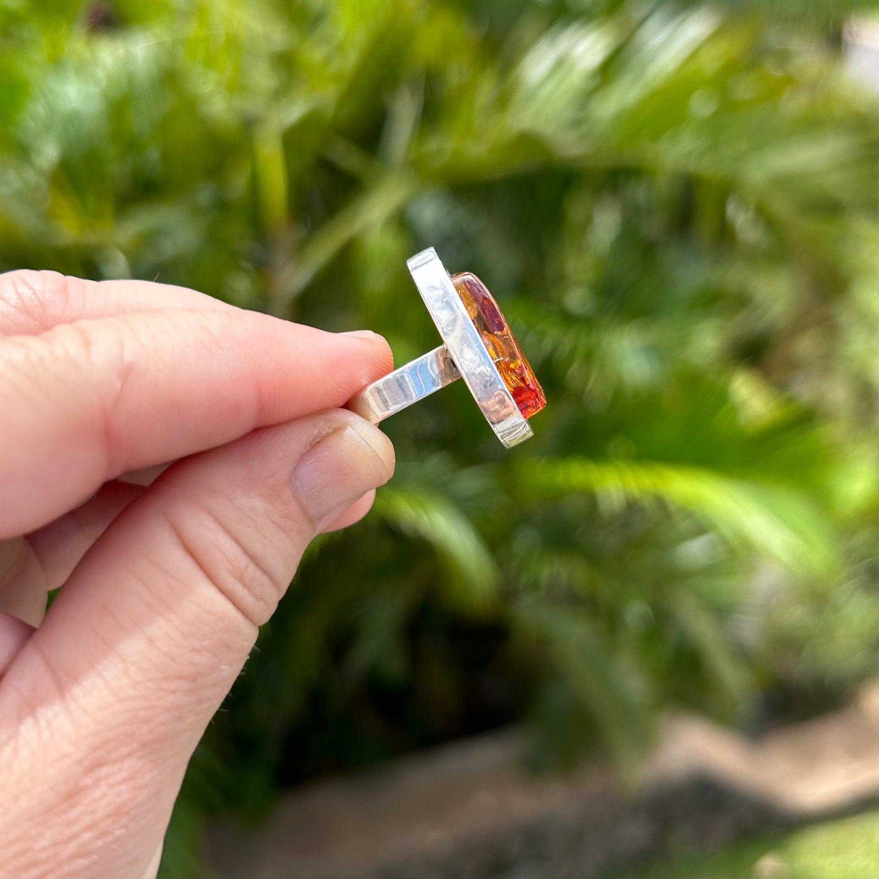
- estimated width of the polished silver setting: 17 millimeters
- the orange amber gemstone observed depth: 122 millimeters
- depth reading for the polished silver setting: 122 millimeters
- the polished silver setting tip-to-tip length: 24 millimeters
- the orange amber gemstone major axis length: 18 millimeters
